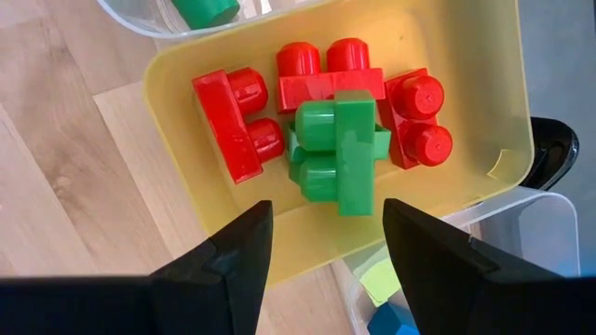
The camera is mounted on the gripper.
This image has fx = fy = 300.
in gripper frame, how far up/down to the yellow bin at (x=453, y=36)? up 6.6 centimetres
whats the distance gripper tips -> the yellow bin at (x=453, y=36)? 16.2 centimetres
